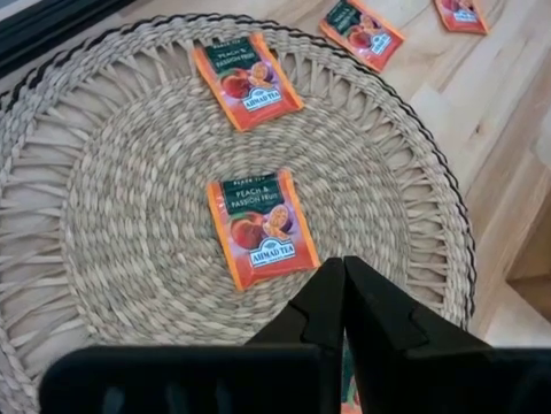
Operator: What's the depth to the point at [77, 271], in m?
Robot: 0.237 m.
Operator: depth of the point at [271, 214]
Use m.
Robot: 0.269 m.
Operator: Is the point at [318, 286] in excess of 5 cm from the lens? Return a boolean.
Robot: True
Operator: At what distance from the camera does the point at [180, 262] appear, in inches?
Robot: 9.8 in.
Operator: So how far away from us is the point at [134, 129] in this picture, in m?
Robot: 0.275 m.
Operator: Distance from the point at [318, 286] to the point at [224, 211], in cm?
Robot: 18.6 cm.
